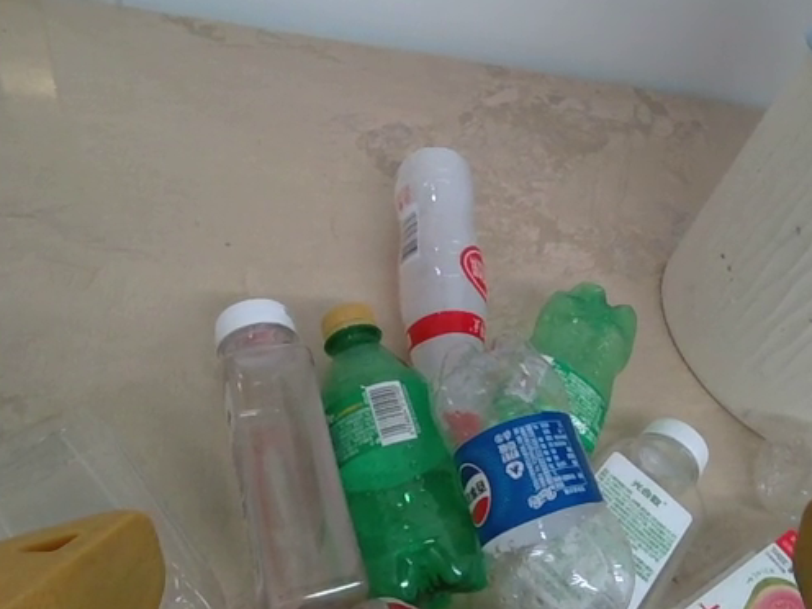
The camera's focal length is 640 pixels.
Pick the one farther from the gripper's fingertips: the white-capped bottle located at (442, 262) or the blue-capped bottle located at (555, 599)? Format: JSON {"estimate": "white-capped bottle"}
The green bottle located at (416, 534) must be brought in line with the gripper. Does it move left or right in the image? Format: JSON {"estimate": "right"}
The gripper won't move. Which way, right or left in this image, does the barcode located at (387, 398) have to travel to get in line with it? Format: JSON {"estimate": "right"}
If you start at the green bottle located at (416, 534) and move toward the white-capped bottle located at (442, 262) in the picture, do you go down or up? Format: JSON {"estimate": "up"}
